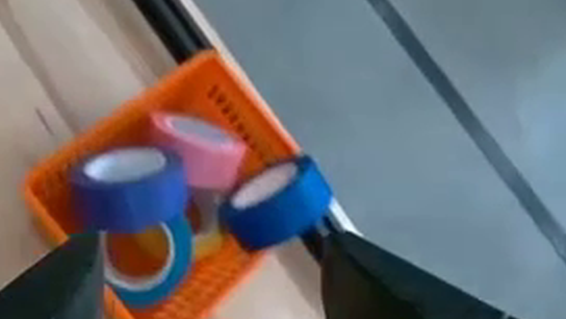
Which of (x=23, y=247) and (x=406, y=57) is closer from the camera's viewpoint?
(x=23, y=247)

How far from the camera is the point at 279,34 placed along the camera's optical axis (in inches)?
67.79

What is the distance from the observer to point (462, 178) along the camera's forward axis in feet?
6.10

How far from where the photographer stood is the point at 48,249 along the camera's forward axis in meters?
0.37

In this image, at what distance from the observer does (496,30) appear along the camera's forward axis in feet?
7.17

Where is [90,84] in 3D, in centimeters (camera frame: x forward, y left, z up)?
(42.1, 12.4, 4.8)

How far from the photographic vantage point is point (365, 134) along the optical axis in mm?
1739

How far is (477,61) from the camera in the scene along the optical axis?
2.08m

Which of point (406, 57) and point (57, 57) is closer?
point (57, 57)

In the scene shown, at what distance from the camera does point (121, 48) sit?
17.47 inches

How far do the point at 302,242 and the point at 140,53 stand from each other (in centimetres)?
16.8

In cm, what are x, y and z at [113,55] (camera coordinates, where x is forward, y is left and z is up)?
(43.9, 11.3, 7.0)

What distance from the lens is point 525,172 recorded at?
2.00 m

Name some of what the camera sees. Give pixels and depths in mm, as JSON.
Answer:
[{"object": "orange bin", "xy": [177, 236], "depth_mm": 357}]

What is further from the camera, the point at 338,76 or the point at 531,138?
the point at 531,138

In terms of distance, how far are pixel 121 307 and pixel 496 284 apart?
158.1cm

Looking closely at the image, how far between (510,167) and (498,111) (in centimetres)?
17.3

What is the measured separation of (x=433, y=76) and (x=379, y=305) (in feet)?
6.31
